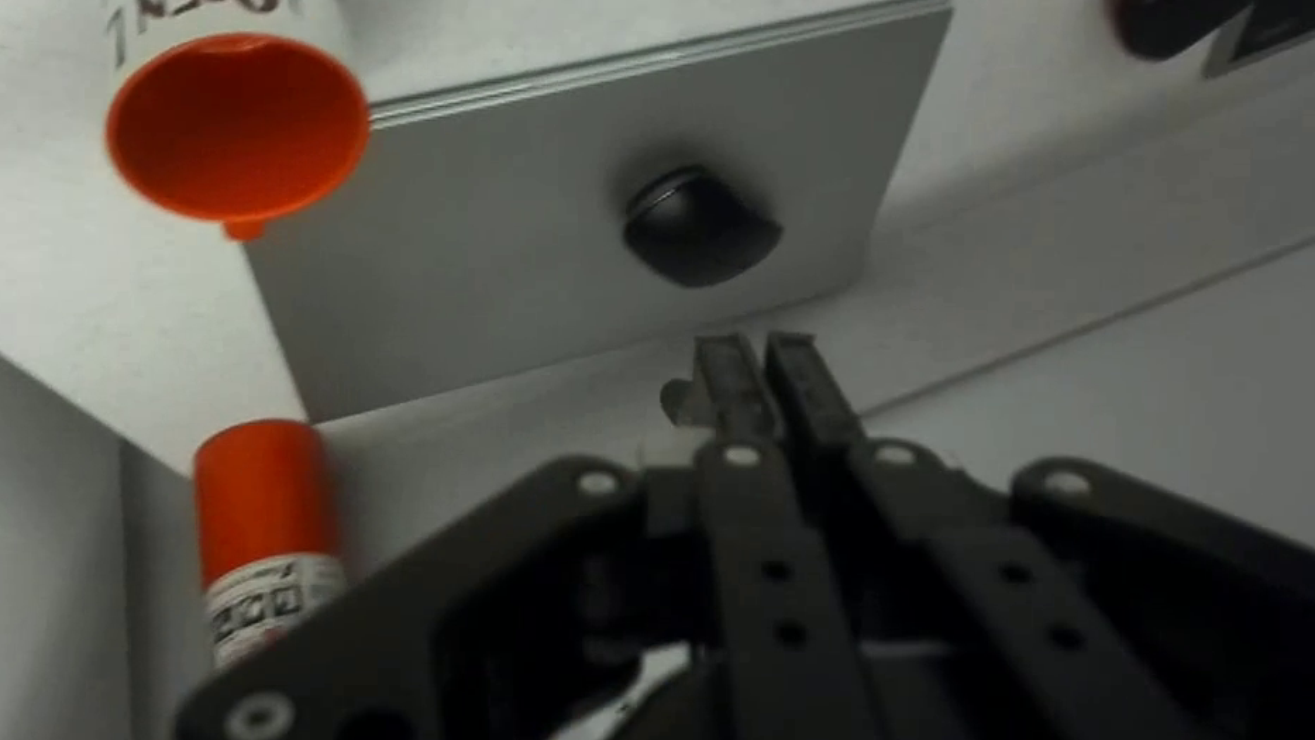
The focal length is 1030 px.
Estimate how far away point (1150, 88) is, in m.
0.638
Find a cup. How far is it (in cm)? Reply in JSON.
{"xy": [236, 112], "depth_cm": 36.2}
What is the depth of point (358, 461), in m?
0.685
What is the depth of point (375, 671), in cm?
9.1
